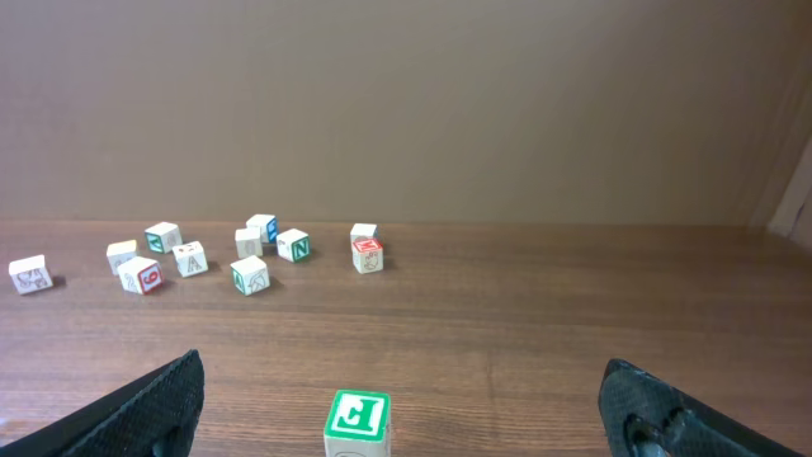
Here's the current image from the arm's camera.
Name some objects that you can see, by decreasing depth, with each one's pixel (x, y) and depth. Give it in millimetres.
- white letter block: [267, 224], 565 mm
- white letter block: [360, 231], 543 mm
- white letter block: [163, 236], 539 mm
- white letter block: [248, 239], 527 mm
- white letter block: [293, 245], 522 mm
- white letter block: [367, 254], 498 mm
- white letter block: [190, 259], 492 mm
- white letter block: [118, 253], 491 mm
- white letter block: [31, 274], 460 mm
- white letter block: [250, 274], 456 mm
- white letter block: [141, 276], 456 mm
- white letter block: [358, 424], 204 mm

